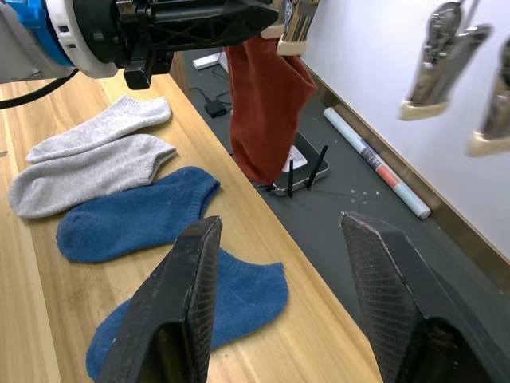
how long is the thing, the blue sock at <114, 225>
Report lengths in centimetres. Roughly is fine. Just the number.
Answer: 17
